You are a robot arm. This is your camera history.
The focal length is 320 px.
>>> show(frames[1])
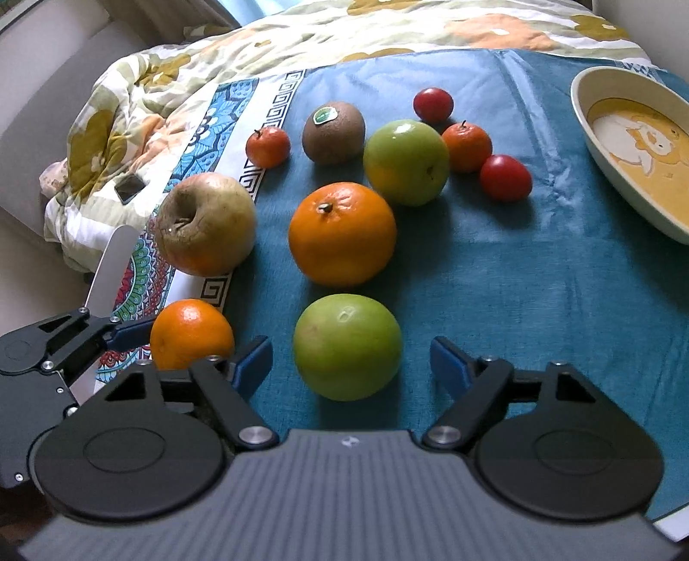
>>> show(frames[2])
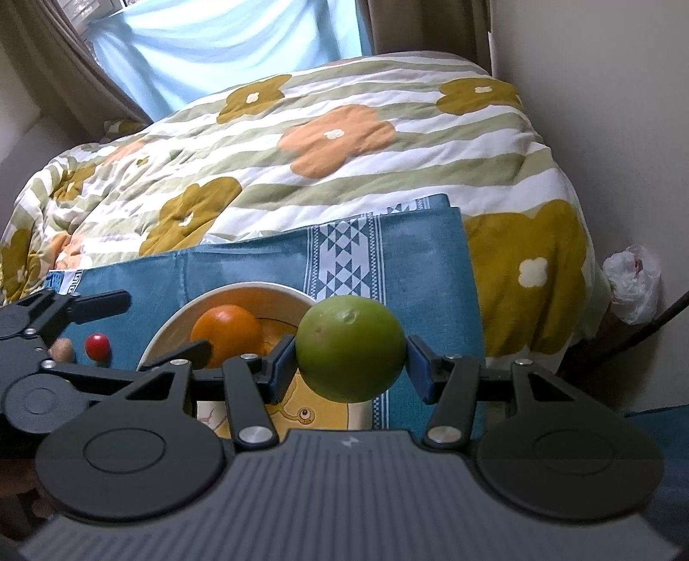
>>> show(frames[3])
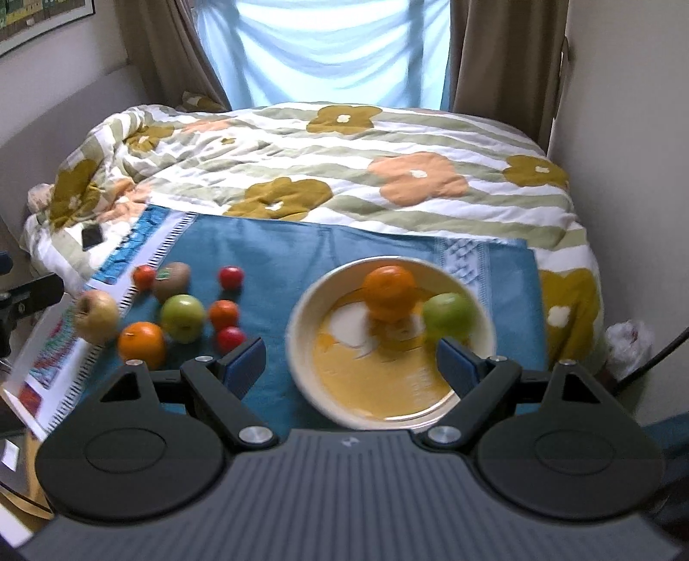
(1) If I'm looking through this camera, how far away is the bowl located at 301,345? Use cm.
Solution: 30.6
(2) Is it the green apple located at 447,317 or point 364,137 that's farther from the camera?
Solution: point 364,137
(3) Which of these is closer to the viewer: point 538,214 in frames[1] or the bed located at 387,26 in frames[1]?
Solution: point 538,214 in frames[1]
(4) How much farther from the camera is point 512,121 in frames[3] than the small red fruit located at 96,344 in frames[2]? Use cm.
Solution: 97.7
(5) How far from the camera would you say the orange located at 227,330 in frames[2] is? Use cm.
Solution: 21.0
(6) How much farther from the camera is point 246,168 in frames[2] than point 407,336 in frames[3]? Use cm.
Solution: 40.6
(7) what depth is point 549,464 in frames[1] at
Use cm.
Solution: 4.1
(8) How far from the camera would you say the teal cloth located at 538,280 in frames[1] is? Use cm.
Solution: 16.4
